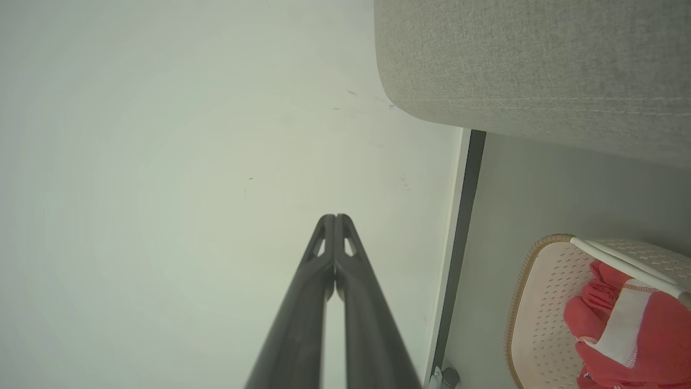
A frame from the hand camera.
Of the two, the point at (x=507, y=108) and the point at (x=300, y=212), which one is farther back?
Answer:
point at (x=300, y=212)
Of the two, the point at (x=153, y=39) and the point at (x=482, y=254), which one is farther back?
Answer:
point at (x=482, y=254)
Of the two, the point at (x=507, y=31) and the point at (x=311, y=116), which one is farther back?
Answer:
point at (x=311, y=116)
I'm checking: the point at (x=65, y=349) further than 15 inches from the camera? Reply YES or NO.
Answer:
YES.
